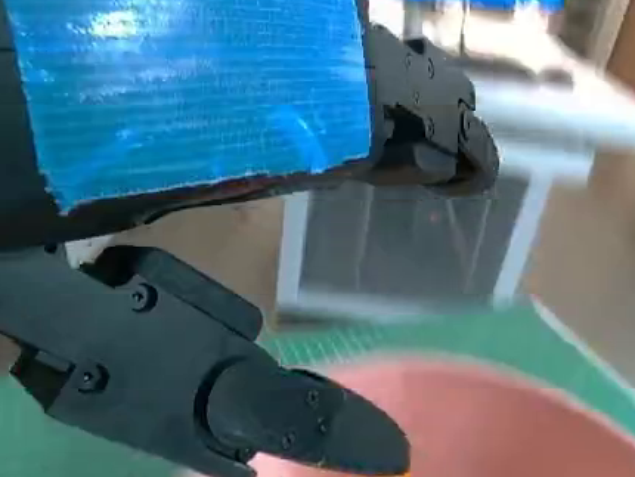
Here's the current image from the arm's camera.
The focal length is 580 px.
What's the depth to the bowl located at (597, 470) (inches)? It's about 9.7 inches away.
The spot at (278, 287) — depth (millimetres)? The depth is 1450 millimetres.
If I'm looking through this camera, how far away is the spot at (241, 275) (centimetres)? 159.5 centimetres, roughly.
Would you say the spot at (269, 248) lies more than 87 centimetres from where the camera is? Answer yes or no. yes
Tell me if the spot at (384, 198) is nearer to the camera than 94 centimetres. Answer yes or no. no
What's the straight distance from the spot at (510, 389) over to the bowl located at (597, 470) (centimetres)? Estimated: 5.1 centimetres.
